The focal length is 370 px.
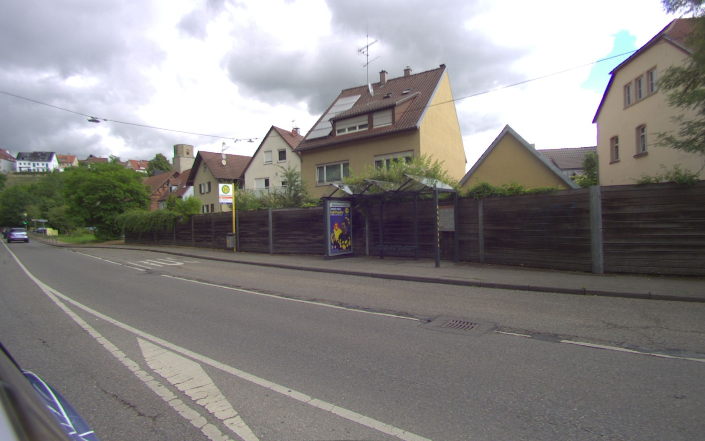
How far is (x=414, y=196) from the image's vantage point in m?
13.0

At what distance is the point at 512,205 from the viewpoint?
34.2 feet

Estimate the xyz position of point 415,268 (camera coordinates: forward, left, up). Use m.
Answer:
(10.99, -2.04, -1.44)

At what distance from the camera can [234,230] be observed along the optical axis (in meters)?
18.9

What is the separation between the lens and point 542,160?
18321 mm

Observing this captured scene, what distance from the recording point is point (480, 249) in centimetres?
1124

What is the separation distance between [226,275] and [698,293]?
1159 centimetres

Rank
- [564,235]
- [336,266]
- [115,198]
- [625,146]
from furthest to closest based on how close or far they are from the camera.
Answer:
[115,198], [625,146], [336,266], [564,235]

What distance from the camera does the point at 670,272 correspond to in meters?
8.03

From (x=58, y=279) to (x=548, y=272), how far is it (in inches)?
596

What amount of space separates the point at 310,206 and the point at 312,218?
20.9 inches

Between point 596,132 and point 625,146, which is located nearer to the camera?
point 625,146

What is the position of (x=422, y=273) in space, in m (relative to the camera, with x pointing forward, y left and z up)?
(9.93, -2.04, -1.43)

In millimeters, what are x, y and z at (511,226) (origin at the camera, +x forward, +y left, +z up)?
(10436, -4688, -202)

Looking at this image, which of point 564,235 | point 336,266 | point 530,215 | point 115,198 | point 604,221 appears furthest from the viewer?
point 115,198

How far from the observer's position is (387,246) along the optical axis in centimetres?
1396

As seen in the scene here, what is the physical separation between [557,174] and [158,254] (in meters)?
22.5

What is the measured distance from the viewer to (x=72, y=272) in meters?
14.6

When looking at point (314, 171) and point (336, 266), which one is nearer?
point (336, 266)

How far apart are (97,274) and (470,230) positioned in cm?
1339

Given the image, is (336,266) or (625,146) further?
(625,146)

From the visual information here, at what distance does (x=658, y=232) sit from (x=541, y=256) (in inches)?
97.5

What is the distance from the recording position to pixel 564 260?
30.6 ft
